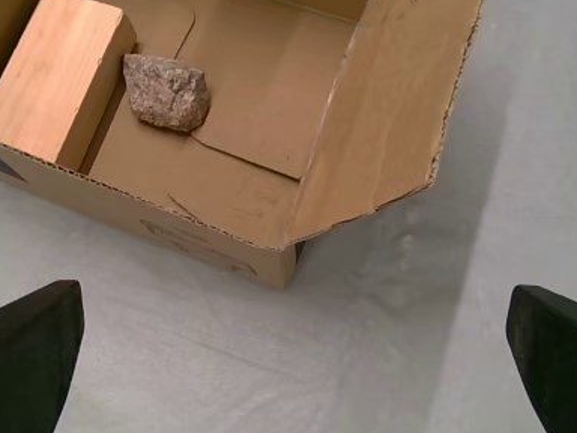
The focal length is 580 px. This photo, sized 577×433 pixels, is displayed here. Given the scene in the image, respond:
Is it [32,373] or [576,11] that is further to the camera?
[576,11]

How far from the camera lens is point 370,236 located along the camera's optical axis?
373mm

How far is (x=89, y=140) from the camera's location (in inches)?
15.13

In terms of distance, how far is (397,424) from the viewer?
1.112 ft

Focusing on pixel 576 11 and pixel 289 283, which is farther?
pixel 576 11

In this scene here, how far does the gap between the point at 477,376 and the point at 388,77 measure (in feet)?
0.628

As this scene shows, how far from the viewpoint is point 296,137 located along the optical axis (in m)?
0.390

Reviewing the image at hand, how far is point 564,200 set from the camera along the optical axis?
1.259 ft

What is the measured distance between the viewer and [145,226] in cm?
32.8

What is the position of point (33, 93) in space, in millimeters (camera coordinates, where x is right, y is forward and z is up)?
(-164, 360, 79)

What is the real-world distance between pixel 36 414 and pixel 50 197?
306mm

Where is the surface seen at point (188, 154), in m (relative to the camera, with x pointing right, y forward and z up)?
(-0.068, 0.388, 0.042)

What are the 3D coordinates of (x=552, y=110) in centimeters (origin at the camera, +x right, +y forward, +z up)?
(17.8, 40.4, 7.2)

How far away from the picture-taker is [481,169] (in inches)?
15.33

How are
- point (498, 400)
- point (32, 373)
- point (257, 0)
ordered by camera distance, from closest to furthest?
point (32, 373) < point (498, 400) < point (257, 0)

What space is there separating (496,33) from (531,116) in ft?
0.223

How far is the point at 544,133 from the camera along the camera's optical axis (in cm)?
39.9

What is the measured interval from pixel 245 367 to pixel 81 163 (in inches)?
6.85

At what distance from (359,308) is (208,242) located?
0.361 ft

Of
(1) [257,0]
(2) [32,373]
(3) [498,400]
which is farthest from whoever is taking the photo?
(1) [257,0]

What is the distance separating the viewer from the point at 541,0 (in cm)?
43.2

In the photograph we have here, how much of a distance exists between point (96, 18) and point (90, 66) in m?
0.035
